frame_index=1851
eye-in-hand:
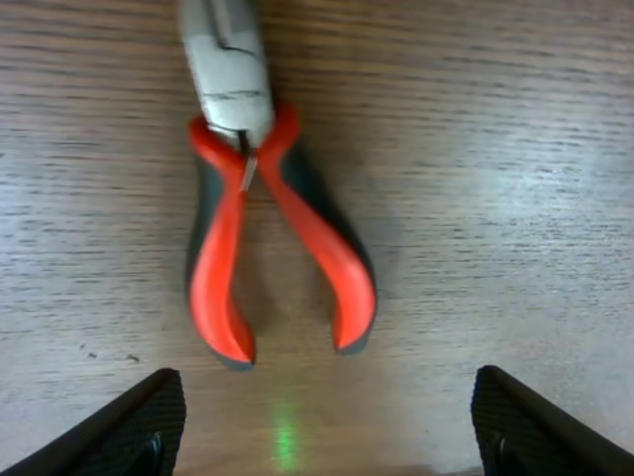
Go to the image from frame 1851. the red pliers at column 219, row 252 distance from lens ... 10 cm
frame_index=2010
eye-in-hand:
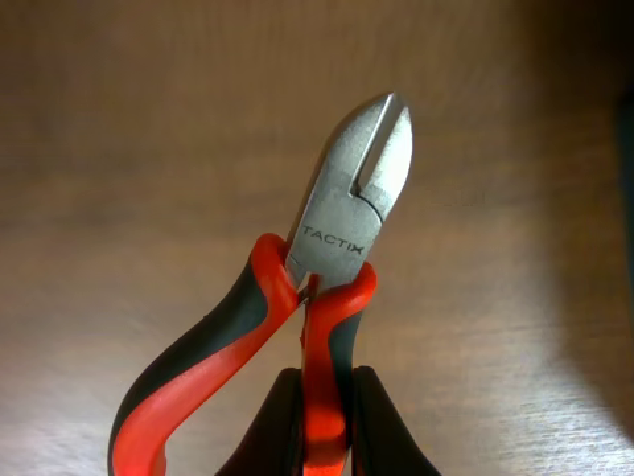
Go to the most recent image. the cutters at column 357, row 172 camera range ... 7 cm
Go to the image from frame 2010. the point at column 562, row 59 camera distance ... 19 cm
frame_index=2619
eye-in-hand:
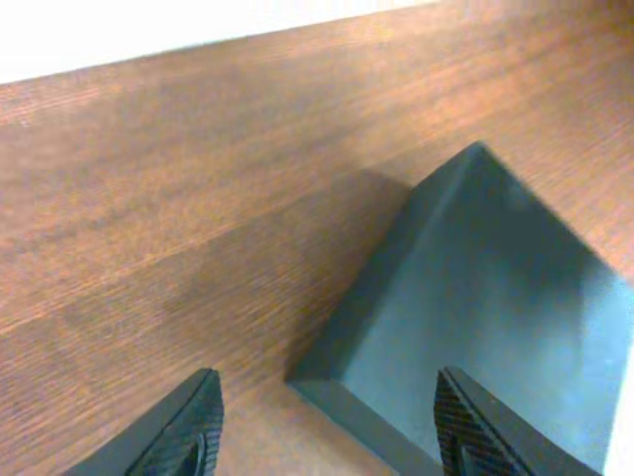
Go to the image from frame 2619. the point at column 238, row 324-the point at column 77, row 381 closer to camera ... The point at column 77, row 381
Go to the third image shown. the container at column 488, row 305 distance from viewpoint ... 26 cm
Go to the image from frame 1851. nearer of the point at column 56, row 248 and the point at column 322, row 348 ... The point at column 56, row 248
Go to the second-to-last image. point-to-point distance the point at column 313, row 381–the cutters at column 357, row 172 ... 4 cm
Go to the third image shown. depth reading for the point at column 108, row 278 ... 26 cm
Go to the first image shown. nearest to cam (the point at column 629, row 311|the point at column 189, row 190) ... The point at column 189, row 190
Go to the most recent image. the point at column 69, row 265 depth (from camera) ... 26 cm
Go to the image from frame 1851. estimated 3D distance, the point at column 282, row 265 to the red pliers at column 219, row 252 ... 3 cm
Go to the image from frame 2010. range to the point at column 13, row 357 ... 22 cm
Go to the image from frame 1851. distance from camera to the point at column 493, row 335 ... 16 cm
